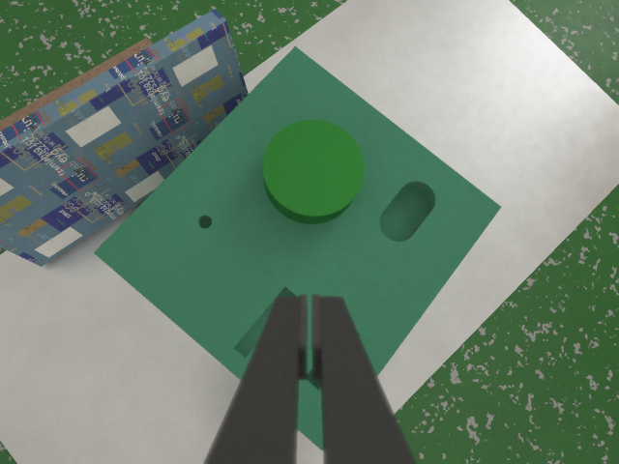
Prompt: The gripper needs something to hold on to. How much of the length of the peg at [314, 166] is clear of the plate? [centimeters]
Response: 1.7 cm.

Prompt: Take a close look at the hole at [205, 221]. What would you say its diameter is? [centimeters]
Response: 0.7 cm.

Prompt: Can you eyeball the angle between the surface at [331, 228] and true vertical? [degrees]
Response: 90 deg.

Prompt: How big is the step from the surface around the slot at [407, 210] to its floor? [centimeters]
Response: 1.2 cm.

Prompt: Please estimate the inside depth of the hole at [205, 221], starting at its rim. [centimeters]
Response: 0.7 cm.

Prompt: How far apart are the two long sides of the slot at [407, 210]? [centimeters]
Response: 2.0 cm.

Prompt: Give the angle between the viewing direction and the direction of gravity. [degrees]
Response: 13 deg.

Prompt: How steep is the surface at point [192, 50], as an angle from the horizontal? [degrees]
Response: 75 deg.

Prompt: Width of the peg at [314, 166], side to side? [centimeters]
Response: 5.1 cm.

